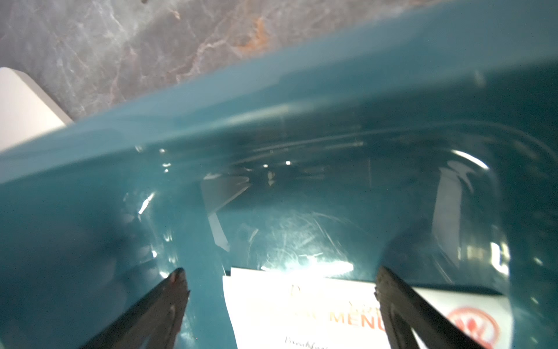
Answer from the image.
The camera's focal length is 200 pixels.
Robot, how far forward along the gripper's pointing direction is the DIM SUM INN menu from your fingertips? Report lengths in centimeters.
1 cm along the approach axis.
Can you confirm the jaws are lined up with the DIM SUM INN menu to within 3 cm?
no
